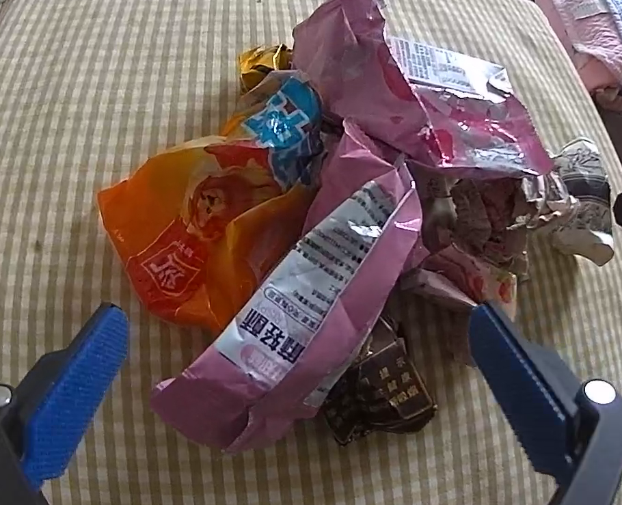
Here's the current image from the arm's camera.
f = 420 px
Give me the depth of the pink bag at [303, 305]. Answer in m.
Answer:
Maybe 0.144 metres.
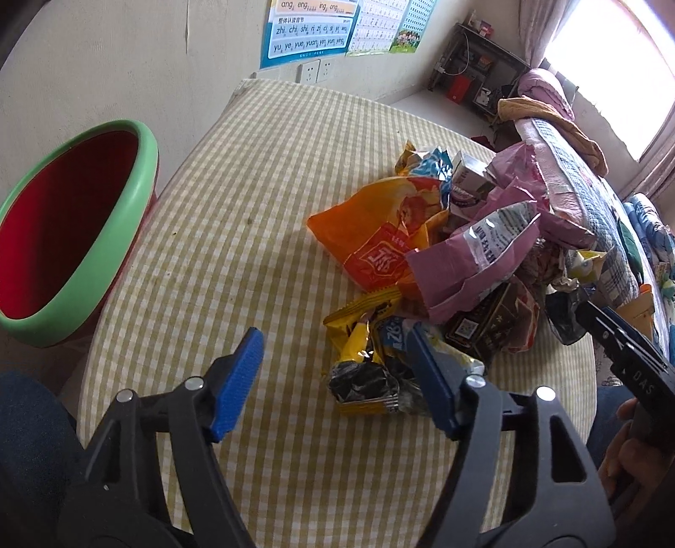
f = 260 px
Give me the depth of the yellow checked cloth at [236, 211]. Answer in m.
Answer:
Maybe 0.190 metres.
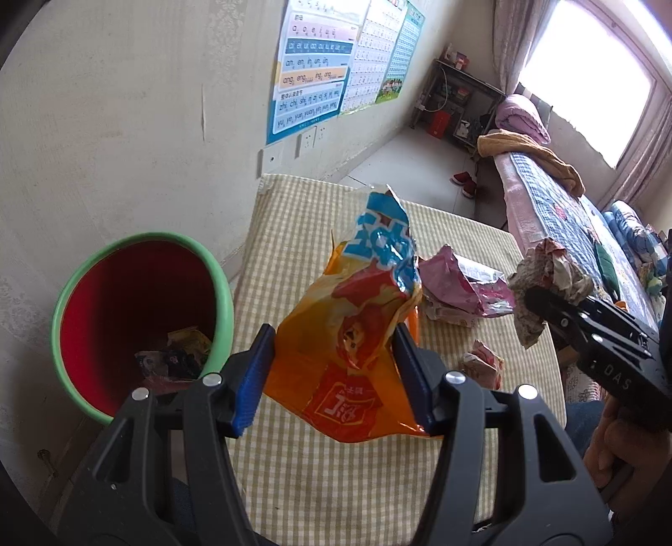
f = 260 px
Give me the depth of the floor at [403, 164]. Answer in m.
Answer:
Maybe 1.560 metres.
